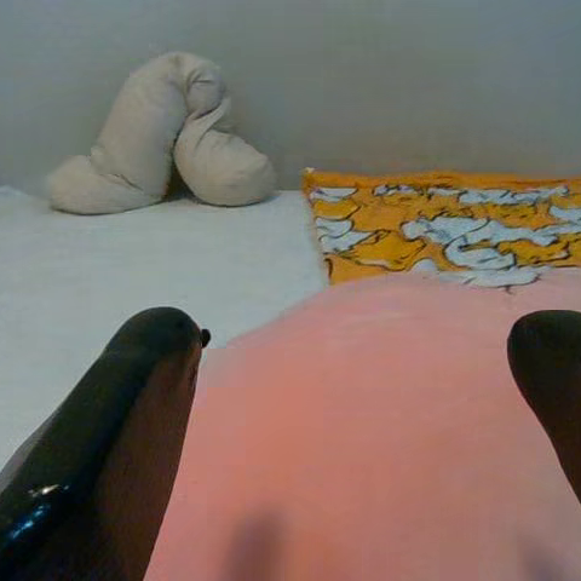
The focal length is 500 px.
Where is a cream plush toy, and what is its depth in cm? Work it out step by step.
Position in the image: (173, 103)
Edge pixels: (153, 61), (162, 199)
Size in the image = √((162 - 153)² + (199 - 61)²) = 138 px
Real size ≈ 26.5 cm
Depth = focal length × real size / size in the image = 500 × 26.5 / 138 = 96.0 cm
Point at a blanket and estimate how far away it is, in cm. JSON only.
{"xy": [488, 230], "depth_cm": 80.3}
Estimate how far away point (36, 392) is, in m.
0.440
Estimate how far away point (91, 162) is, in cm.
97.4
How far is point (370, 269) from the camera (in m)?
0.666
